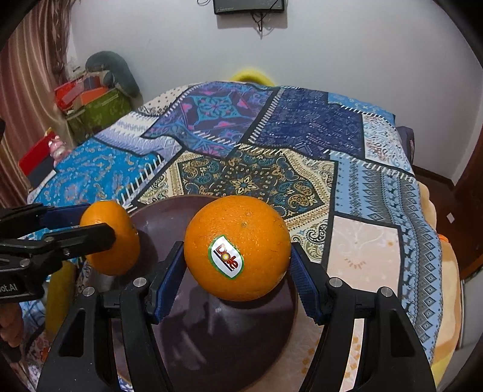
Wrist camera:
The span of the small orange near (237, 240) from edge to edge is 0.061 m.
Measured from the camera, the farther of the small orange near (237, 240) and the patchwork quilt near (322, 157) is the patchwork quilt.
